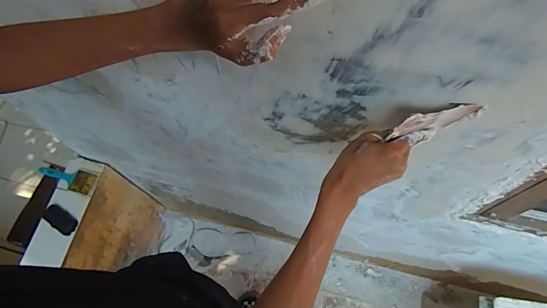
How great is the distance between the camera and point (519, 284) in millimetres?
1123

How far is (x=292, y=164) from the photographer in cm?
74.1

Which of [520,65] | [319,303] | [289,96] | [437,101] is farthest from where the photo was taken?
[319,303]

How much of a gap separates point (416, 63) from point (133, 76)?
1.422ft

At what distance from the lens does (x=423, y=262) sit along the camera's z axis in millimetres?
1212

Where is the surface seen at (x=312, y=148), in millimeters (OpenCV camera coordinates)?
(73, -11, 641)

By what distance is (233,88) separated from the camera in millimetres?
524

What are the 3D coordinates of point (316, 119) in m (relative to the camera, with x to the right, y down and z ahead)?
(0.068, -0.054, 0.543)

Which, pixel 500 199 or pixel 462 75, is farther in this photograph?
pixel 500 199

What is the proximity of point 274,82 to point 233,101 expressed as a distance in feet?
0.332

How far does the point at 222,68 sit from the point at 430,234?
2.436ft

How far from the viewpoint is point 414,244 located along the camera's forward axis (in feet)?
3.402

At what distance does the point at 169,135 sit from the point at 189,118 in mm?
111

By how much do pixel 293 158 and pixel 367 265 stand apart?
0.954m

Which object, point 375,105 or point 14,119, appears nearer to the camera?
point 375,105

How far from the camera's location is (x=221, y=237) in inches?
60.96

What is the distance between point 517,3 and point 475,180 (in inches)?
14.79

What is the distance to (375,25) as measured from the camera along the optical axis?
0.349 meters

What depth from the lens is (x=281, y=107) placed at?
536 mm

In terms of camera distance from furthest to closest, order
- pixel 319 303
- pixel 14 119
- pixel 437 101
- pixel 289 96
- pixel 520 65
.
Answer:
pixel 14 119, pixel 319 303, pixel 289 96, pixel 437 101, pixel 520 65

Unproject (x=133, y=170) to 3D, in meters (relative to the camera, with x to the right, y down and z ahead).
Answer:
(-0.452, 0.053, 1.115)

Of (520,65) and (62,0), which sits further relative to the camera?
(62,0)

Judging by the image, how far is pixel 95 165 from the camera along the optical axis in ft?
3.587
